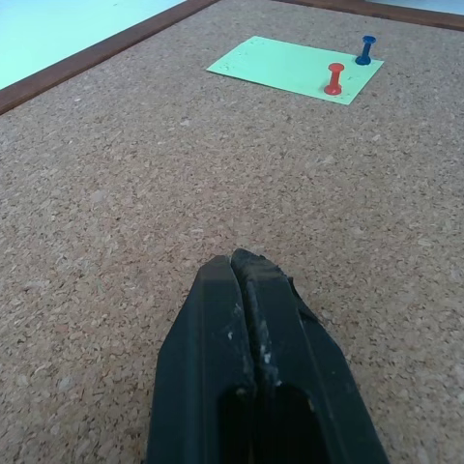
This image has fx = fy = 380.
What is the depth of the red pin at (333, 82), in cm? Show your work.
Physical span ~ 1.3 cm
Edge pixels: (332, 95), (335, 63)
Span in pixels = sqrt((335 - 332)**2 + (95 - 63)**2) = 32 px
Distance = focal length * physical span / span in pixels = 380 * 1.3 / 32 = 15.4 cm
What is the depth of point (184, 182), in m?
0.137
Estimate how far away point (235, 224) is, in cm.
12.2
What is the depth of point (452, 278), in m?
0.104
